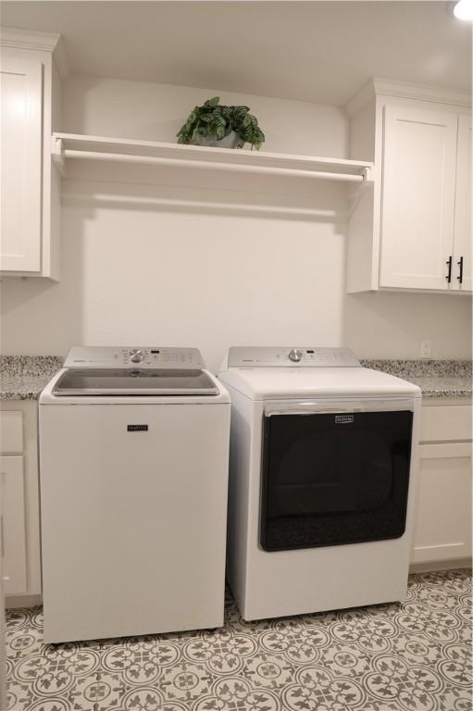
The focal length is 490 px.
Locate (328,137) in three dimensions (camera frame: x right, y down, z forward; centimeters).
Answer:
(48, -113, 255)

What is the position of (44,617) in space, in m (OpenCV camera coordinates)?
(-0.67, 0.92, 1.72)

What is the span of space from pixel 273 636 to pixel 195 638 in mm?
289

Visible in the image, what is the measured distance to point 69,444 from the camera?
1664mm

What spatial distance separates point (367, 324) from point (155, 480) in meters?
1.48

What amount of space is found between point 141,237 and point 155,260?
0.13 meters

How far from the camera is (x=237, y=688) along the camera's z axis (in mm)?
1574

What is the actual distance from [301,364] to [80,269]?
1.13 m

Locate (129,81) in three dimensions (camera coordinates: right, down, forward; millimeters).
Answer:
(-507, -1296, 2322)

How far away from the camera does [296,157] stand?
2217 millimetres

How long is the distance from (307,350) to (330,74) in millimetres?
1259

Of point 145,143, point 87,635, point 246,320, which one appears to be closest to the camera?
point 87,635

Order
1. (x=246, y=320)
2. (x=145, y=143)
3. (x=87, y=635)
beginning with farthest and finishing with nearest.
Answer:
(x=246, y=320)
(x=145, y=143)
(x=87, y=635)

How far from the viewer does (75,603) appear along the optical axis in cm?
173

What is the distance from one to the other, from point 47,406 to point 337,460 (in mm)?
1063

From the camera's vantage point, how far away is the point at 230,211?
8.04 ft

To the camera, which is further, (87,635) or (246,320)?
(246,320)

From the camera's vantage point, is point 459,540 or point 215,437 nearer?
point 215,437

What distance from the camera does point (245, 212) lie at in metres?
2.47

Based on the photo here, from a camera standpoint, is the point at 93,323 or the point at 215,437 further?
the point at 93,323

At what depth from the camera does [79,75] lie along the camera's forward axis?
2.27 metres

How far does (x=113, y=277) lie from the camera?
2.36 metres

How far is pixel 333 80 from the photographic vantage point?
2281mm
